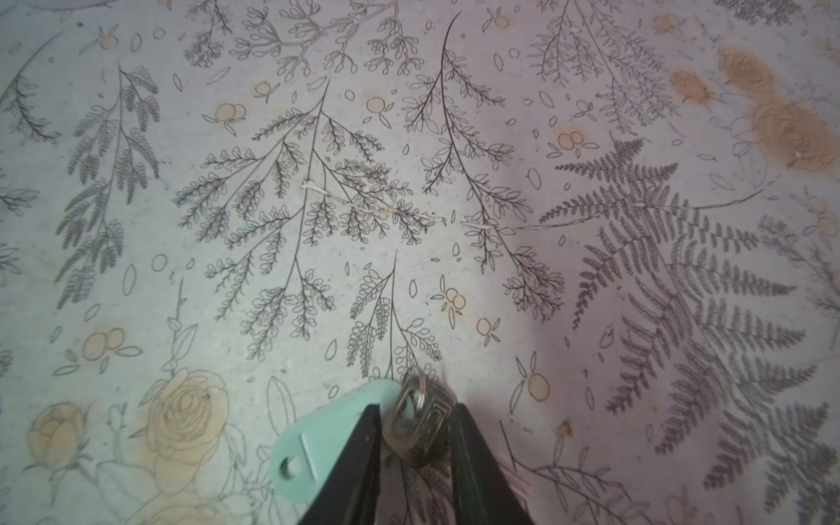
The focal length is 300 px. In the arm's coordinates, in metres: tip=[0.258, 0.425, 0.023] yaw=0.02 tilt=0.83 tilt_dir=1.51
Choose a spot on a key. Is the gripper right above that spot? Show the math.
Key: pixel (422, 432)
Where the gripper would land: (411, 422)
Gap right in the image ≈ 0.003 m
Gap up in the image ≈ -0.002 m
Image right, in the arm's axes = (cos(yaw), sin(yaw)) = (cos(0.02), sin(0.02)) = (1.000, 0.020)
Image up, in the arm's axes = (-sin(yaw), cos(yaw)) = (-0.020, 1.000)
Move = gap right × image right + gap up × image up = 0.003 × (1.000, 0.020) + (-0.002) × (-0.020, 1.000) = (0.003, -0.002) m
New position = tip + move = (0.258, 0.425) + (0.003, -0.002) = (0.261, 0.423) m
Length of the move = √(0.003² + (-0.002)²) = 0.004 m
Lined up (within 0.02 m)? 0.004 < 0.02, so yes
